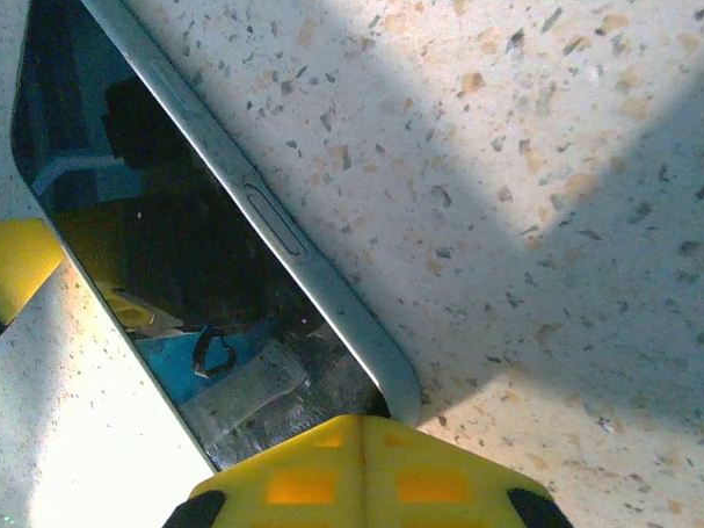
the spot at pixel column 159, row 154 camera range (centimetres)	11
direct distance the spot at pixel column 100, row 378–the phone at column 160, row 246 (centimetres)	9
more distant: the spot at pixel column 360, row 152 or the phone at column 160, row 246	phone at column 160, row 246
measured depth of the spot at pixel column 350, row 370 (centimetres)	9
